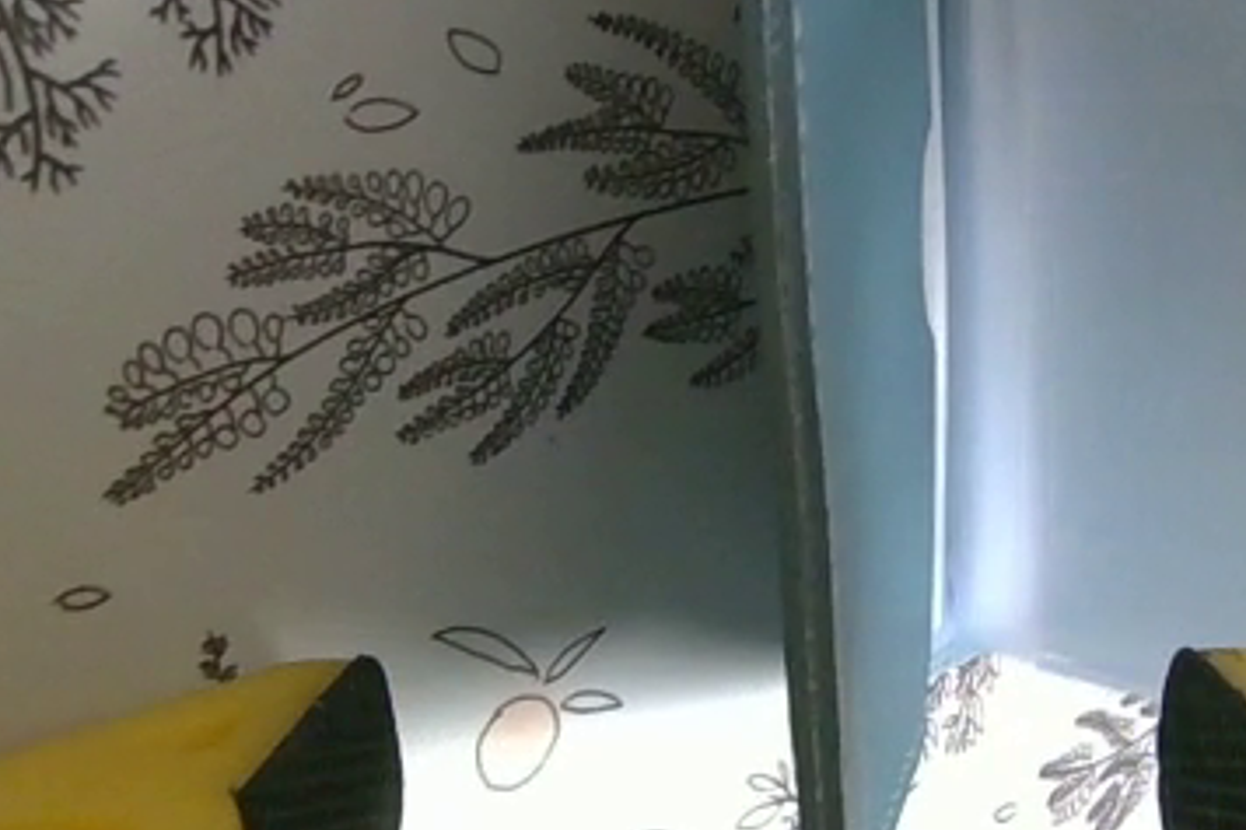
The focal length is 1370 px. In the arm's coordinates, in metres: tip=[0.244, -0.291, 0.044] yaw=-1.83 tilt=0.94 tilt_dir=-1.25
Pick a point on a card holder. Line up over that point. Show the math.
Card holder: at (796, 253)
Spot straight below the gripper: (780, 715)
Error right in the image ≈ -0.005 m
Error up in the image ≈ 0.032 m
Image right, in the arm's axes = (cos(yaw), sin(yaw)) = (cos(-1.83), sin(-1.83)) = (-0.256, -0.967)
Image up, in the arm's axes = (-sin(yaw), cos(yaw)) = (0.967, -0.256)
Move = error right * image right + error up * image up = -0.005 * (-0.256, -0.967) + 0.032 * (0.967, -0.256) = (0.032, -0.003) m
Target = tip + move = (0.244, -0.291) + (0.032, -0.003) = (0.276, -0.294) m
Distance to move = sqrt(0.032^2 + (-0.003)^2) = 0.032 m
Lined up before the move (within 0.02 m)? 0.032 >= 0.02, so no
